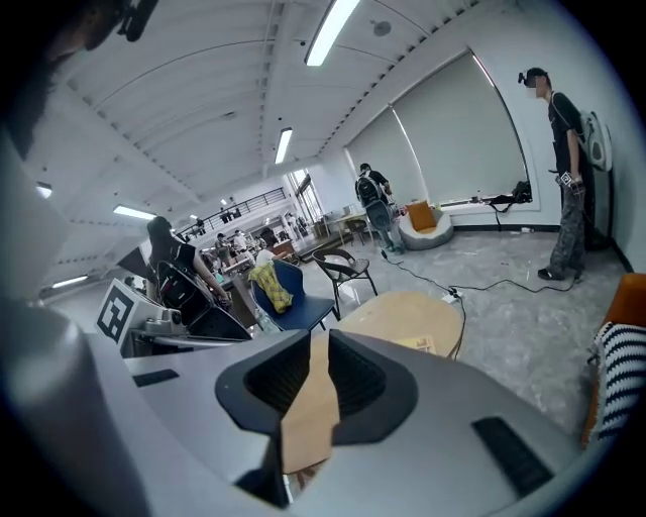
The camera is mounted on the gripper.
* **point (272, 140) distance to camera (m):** 2.47
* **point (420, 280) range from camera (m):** 1.40
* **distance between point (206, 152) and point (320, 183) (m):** 3.10
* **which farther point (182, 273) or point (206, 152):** point (206, 152)
